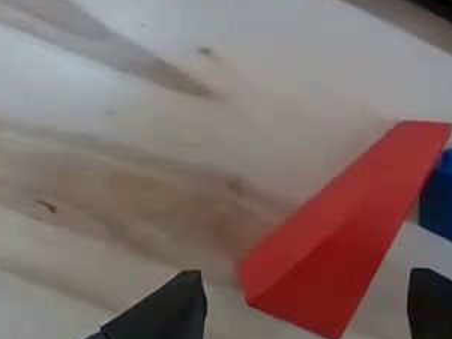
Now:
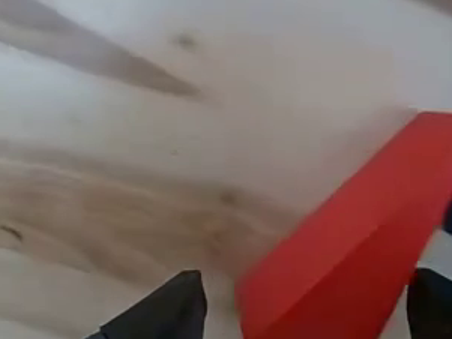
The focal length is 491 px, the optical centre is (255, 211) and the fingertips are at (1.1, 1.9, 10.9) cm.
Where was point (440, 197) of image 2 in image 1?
[411, 190]
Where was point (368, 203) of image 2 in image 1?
[354, 190]
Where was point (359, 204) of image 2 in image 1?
[347, 192]
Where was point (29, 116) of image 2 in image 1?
[71, 107]
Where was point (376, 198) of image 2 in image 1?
[361, 187]
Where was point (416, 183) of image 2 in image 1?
[392, 178]
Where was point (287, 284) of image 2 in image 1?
[284, 255]
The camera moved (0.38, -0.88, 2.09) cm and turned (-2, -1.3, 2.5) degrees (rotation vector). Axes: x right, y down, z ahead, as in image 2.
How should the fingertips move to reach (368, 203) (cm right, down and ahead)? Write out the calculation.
In image 1: (354, 190)
Lens distortion: small
With the camera's turn undone = (354, 190) rotated by (2, 1.3, -2.5) degrees = (364, 168)
Disparity in y = 168 − 203 = -35 px
Pixels from centre = 168 − 211 = -43 px
Depth = (focal length × move down − pixels from centre × move ahead) ÷ disparity = (491 × (-0.88) − (-43) × 2.09) ÷ (-35) = (-432.08 − (-89.87)) ÷ (-35) = -342.21 ÷ (-35) = 9.8 cm
Right of the camera = (x − centre x) × depth ÷ focal length = (368 − 255) × 9.8 ÷ 491 = 2.3 cm
Down from the camera = (y − centre y) × depth ÷ focal length = (203 − 211) × 9.8 ÷ 491 = -0.2 cm
Offset = (right, down, depth) − fingertips = (2.3, -0.2, 9.8) − (1.1, 1.9, 10.9) = (1.2, -2.1, -1.1) cm
Between the fingers? no
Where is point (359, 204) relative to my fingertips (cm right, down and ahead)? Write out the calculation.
In image 1: (347, 192)
Lens distortion: small
With the camera's turn undone = (347, 192) rotated by (2, 1.3, -2.5) degrees = (357, 170)
Disparity in y = 170 − 204 = -34 px
Pixels from centre = 170 − 211 = -41 px
Depth = (focal length × move down − pixels from centre × move ahead) ÷ disparity = (491 × (-0.88) − (-41) × 2.09) ÷ (-34) = (-432.08 − (-85.69)) ÷ (-34) = -346.39 ÷ (-34) = 10.2 cm
Right of the camera = (x − centre x) × depth ÷ focal length = (359 − 255) × 10.2 ÷ 491 = 2.2 cm
Down from the camera = (y − centre y) × depth ÷ focal length = (204 − 211) × 10.2 ÷ 491 = -0.1 cm
Offset = (right, down, depth) − fingertips = (2.2, -0.1, 10.2) − (1.1, 1.9, 10.9) = (1.1, -2.0, -0.7) cm
Between the fingers? no
